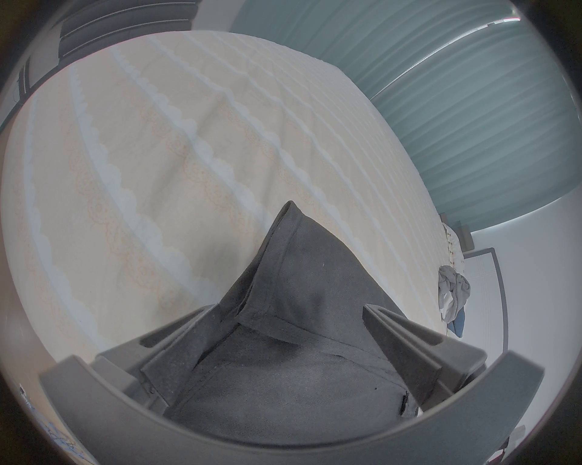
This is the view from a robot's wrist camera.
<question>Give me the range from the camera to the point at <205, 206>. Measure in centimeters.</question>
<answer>11.1 cm</answer>
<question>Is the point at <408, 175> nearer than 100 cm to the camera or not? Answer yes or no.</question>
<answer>yes</answer>
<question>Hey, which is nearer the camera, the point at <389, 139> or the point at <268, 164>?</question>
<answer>the point at <268, 164></answer>
